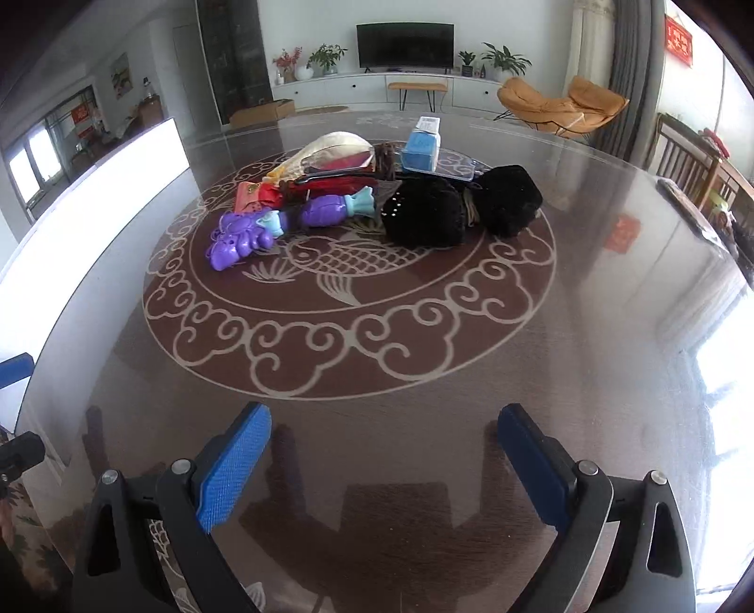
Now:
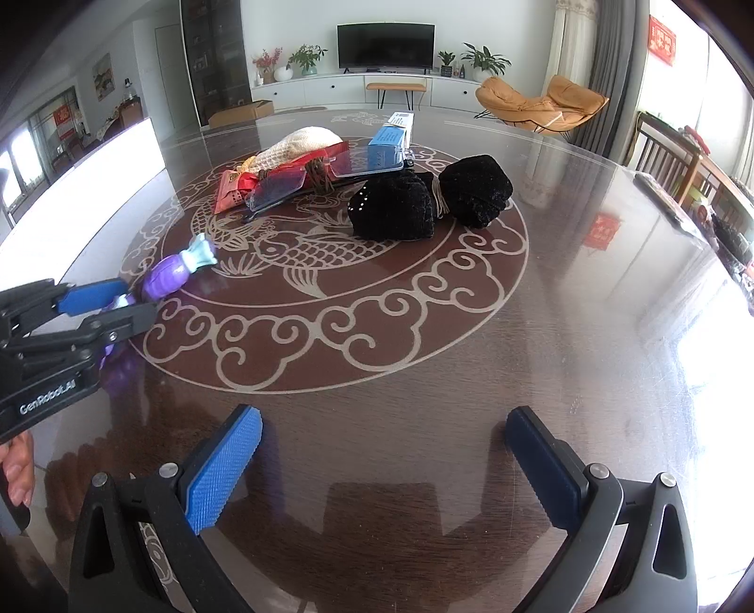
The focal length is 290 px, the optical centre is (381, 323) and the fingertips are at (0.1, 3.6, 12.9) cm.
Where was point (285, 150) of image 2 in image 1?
[319, 157]
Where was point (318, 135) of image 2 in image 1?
[350, 141]
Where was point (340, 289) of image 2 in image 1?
[374, 297]
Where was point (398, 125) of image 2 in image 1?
[428, 131]
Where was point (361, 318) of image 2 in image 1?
[395, 327]
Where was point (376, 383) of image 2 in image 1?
[410, 392]
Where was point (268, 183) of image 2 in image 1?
[300, 187]
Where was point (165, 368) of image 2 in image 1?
[197, 372]
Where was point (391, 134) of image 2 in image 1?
[423, 141]
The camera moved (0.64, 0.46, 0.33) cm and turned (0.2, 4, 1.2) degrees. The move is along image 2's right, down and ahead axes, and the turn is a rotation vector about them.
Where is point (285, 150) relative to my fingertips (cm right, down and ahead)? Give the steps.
In image 1: (319, 157)
Lens distortion: too large to triangulate
Estimated depth ≈ 20.0 cm
Right of the camera ≈ -7.9 cm
Down from the camera ≈ -14.3 cm
From the fingertips = (right, down, depth) - fingertips = (-7.9, -14.3, 20.0) - (0.1, 3.6, 12.9) = (-8.0, -17.9, 7.1) cm
Would the fingertips close on that exact spot? no
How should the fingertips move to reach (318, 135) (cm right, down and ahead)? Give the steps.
In image 1: (350, 141)
Lens distortion: too large to triangulate
Estimated depth ≈ 19.9 cm
Right of the camera ≈ -5.2 cm
Down from the camera ≈ -15.5 cm
From the fingertips = (right, down, depth) - fingertips = (-5.2, -15.5, 19.9) - (0.1, 3.6, 12.9) = (-5.3, -19.1, 7.0) cm
Would the fingertips close on that exact spot? no
